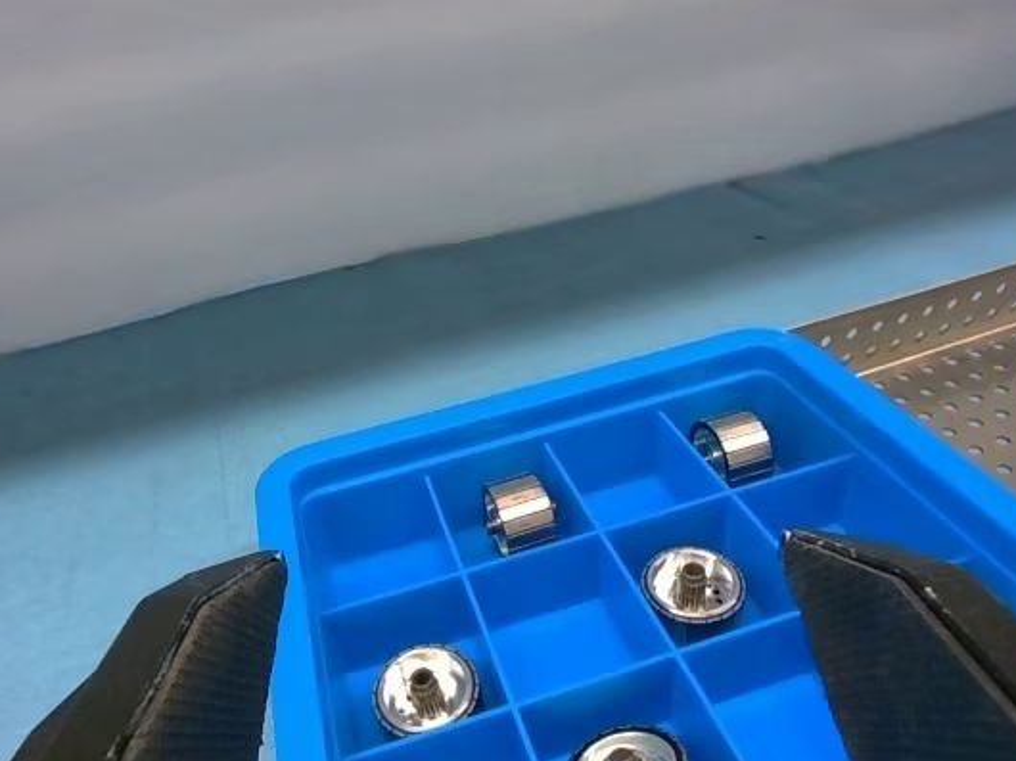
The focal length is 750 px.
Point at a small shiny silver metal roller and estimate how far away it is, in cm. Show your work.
Location: (731, 439)
Endpoints: (705, 458), (768, 436)
Size in the image = √((768 − 705)² + (458 − 436)²) = 67 px
Real size ≈ 2.8 cm
Depth = focal length × real size ÷ size in the image = 750 × 2.8 ÷ 67 = 31.3 cm
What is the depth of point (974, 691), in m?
0.07
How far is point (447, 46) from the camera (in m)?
0.50
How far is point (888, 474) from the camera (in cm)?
27.9
